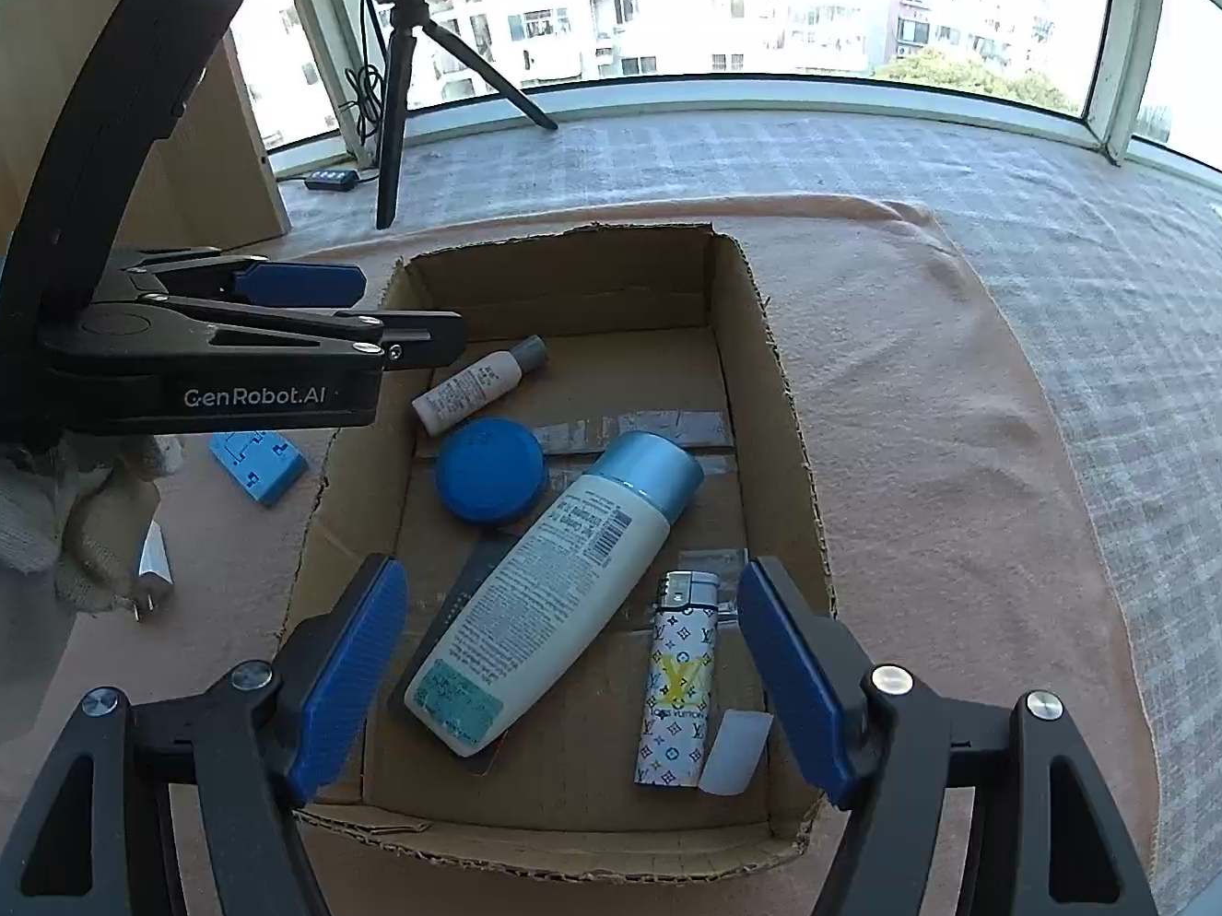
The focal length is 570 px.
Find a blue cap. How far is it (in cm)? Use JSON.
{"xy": [640, 463], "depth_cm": 22.2}
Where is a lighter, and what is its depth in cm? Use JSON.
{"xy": [682, 658], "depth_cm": 18.5}
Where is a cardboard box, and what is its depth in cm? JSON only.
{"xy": [651, 321], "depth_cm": 29.8}
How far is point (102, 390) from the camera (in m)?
0.086
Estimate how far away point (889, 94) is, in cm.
46.2
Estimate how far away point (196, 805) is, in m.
0.174
